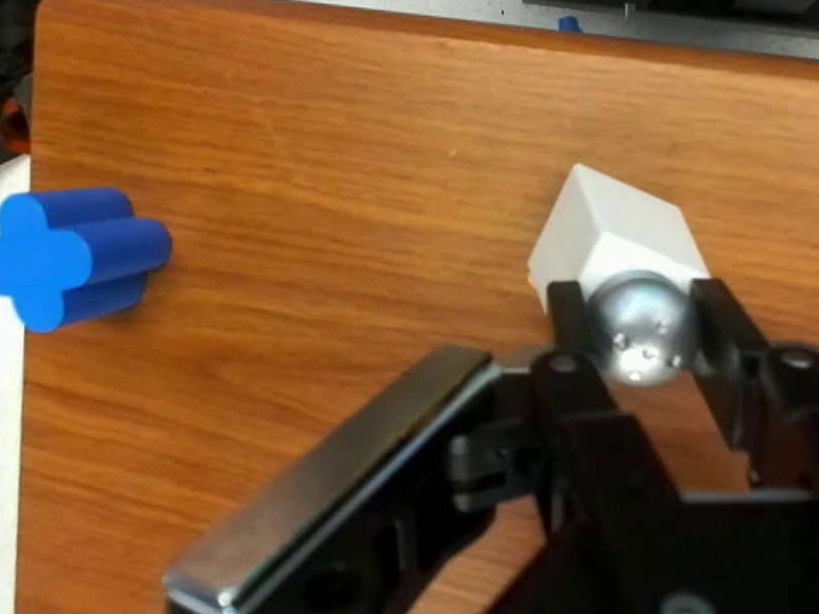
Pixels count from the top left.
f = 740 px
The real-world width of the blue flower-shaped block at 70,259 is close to 0.051 m.
